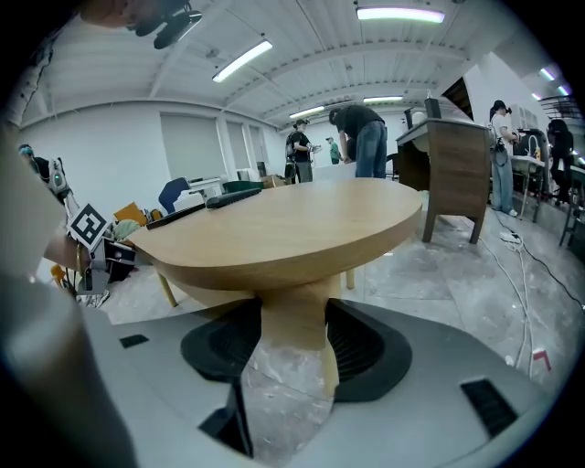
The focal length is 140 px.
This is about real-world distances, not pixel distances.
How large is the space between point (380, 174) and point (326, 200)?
1.848m

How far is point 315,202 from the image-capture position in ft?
0.478

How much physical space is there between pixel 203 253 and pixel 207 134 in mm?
4182

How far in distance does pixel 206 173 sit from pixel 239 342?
3.800 meters

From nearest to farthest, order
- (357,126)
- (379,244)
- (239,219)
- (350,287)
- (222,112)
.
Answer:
(379,244), (239,219), (350,287), (357,126), (222,112)

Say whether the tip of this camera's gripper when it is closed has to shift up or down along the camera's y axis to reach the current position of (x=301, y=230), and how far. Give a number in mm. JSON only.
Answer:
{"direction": "up", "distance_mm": 54}

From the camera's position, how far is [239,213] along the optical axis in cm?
16.7

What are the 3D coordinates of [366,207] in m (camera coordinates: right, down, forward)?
(0.059, -0.019, 0.097)

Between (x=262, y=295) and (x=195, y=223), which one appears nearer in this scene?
(x=262, y=295)

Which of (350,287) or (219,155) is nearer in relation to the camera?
(350,287)

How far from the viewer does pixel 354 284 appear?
557 mm

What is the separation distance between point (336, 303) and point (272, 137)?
20.252ft

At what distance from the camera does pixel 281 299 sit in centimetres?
8.7

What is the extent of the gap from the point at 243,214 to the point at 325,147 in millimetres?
5607

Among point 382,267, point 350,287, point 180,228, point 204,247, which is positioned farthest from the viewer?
point 382,267

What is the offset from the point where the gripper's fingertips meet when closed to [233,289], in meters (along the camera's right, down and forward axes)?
(-0.022, -0.024, -0.042)

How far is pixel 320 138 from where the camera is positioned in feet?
14.910

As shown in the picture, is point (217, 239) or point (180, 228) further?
point (180, 228)

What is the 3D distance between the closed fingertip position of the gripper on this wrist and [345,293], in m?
0.530

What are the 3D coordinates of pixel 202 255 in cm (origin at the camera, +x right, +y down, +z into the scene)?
(-5.2, 1.4, 7.2)

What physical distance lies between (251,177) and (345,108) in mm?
3572

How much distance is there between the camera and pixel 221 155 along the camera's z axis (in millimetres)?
3266

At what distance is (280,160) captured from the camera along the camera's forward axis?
5283 mm

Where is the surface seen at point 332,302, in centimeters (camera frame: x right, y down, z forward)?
(2.8, 4.7, 8.5)

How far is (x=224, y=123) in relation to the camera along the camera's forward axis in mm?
2999

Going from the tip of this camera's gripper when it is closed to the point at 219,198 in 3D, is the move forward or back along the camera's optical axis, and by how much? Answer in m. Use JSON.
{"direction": "forward", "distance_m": 0.163}

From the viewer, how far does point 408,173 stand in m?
1.056
